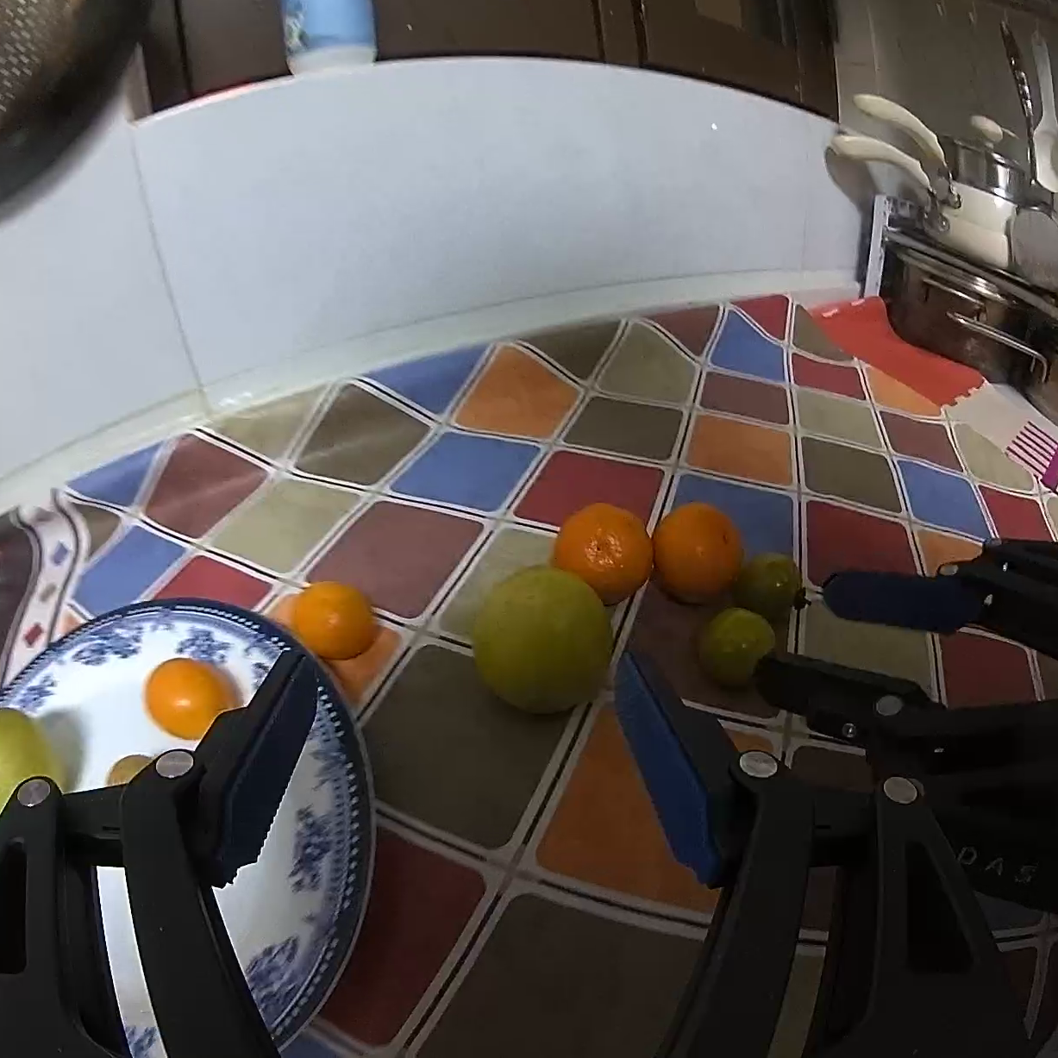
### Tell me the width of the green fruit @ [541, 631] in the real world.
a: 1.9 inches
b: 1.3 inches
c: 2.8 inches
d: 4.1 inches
a

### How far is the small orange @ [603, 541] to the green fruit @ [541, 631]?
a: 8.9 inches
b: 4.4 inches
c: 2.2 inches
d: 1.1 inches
c

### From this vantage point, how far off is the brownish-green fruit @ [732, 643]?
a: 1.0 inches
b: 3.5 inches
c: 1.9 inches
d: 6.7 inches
d

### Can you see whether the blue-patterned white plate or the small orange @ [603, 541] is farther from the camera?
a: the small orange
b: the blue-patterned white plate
a

